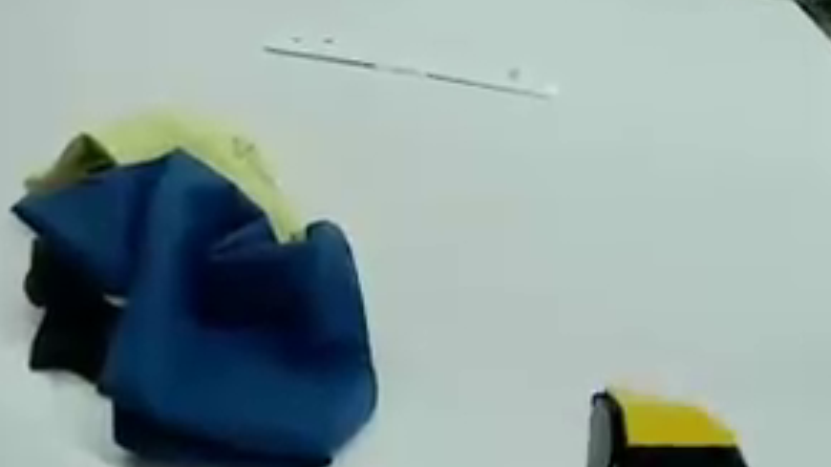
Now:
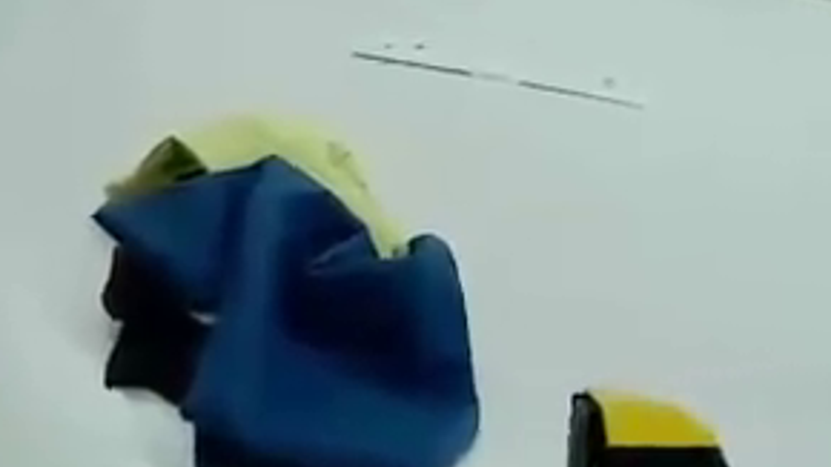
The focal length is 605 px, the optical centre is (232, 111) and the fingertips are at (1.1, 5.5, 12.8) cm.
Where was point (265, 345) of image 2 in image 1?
[173, 326]
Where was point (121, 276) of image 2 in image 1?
[41, 265]
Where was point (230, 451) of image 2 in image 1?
[145, 424]
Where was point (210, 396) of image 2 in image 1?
[124, 374]
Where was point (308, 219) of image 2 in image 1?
[210, 208]
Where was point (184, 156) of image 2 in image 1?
[96, 150]
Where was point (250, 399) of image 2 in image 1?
[161, 376]
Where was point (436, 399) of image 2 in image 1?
[334, 375]
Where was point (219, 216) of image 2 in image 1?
[127, 206]
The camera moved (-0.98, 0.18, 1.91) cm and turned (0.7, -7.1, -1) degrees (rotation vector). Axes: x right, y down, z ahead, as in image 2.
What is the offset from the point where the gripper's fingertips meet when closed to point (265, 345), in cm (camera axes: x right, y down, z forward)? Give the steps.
In image 1: (173, 326)
Lens distortion: too large to triangulate
Estimated depth ≈ 22.5 cm
Right of the camera ≈ 1.3 cm
Down from the camera ≈ 9.2 cm
Offset = (right, down, depth) - fingertips = (1.3, 9.2, 22.5) - (1.1, 5.5, 12.8) = (0.2, 3.7, 9.7) cm
Is that point where the fingertips would close? no
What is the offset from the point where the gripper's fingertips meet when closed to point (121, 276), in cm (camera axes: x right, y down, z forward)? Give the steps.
In image 1: (41, 265)
Lens distortion: too large to triangulate
Estimated depth ≈ 29.4 cm
Right of the camera ≈ -5.6 cm
Down from the camera ≈ 8.3 cm
Offset = (right, down, depth) - fingertips = (-5.6, 8.3, 29.4) - (1.1, 5.5, 12.8) = (-6.7, 2.8, 16.6) cm
Is that point where the fingertips would close? no
